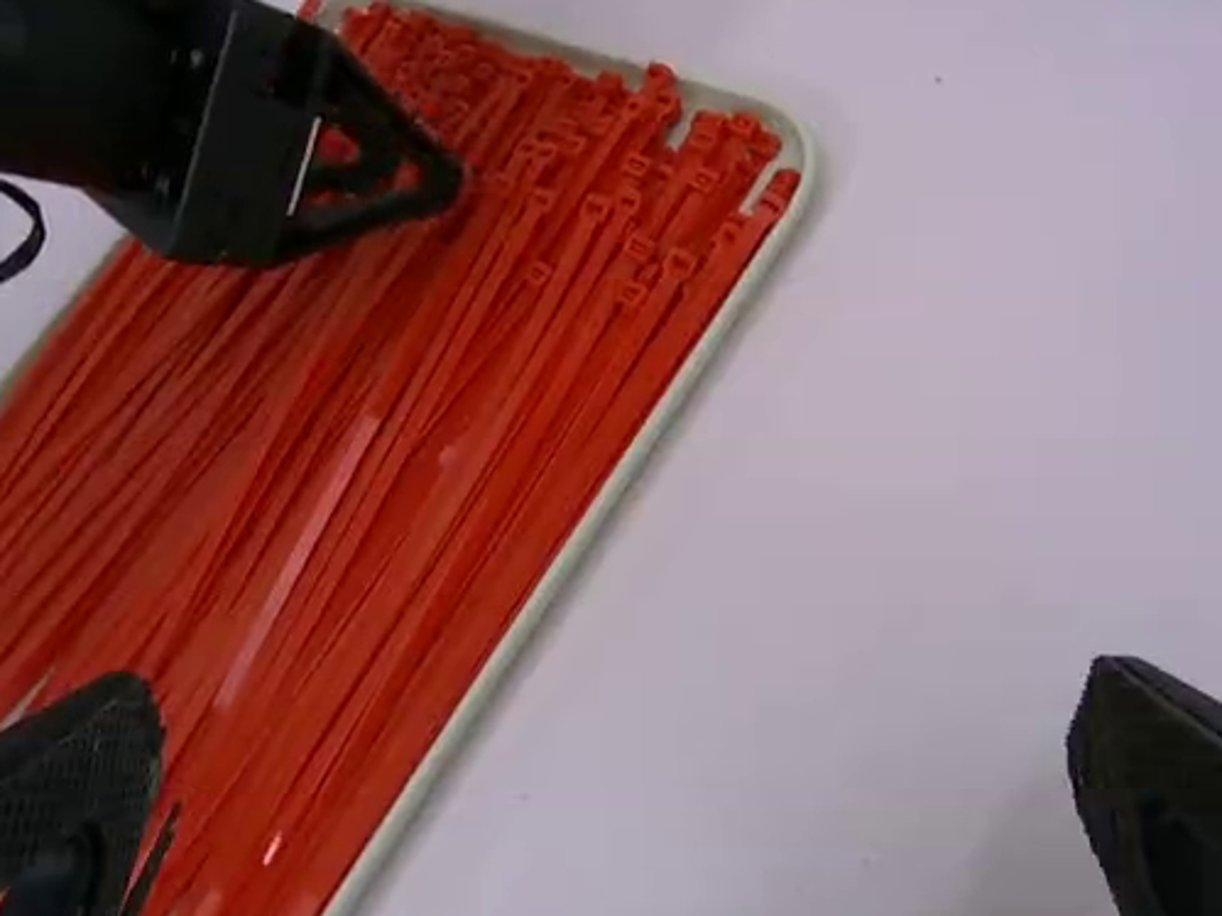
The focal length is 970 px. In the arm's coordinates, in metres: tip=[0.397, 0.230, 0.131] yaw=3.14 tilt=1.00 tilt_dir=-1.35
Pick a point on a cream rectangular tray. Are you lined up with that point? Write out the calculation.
Cream rectangular tray: at (569, 559)
Spot straight below the gripper: (849, 828)
Error right in the picture ~ -0.069 m
Error up in the picture ~ 0.072 m
Picture right, in the arm's axes = (cos(yaw), sin(yaw)) = (cos(3.14), sin(3.14)) = (-1.000, 0.002)
Picture up, in the arm's axes = (-sin(yaw), cos(yaw)) = (-0.002, -1.000)
Move = error right * picture right + error up * picture up = -0.069 * (-1.000, 0.002) + 0.072 * (-0.002, -1.000) = (0.069, -0.072) m
New position = tip + move = (0.397, 0.230) + (0.069, -0.072) = (0.466, 0.158) m
Distance to move = sqrt(0.069**2 + (-0.072)**2) = 0.100 m
Lined up (within 0.02 m)? 0.100 >= 0.02, so no
